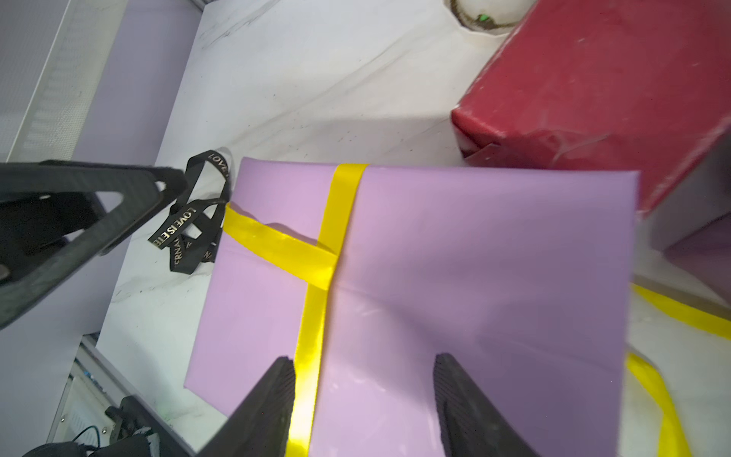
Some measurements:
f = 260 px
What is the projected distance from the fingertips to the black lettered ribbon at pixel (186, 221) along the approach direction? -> 31.6cm
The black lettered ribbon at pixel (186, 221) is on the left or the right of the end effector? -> left
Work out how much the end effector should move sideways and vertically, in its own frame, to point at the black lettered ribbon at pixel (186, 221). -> left 29.2cm; down 9.9cm
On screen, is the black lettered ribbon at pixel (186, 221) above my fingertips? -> yes
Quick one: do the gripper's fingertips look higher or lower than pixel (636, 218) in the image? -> lower
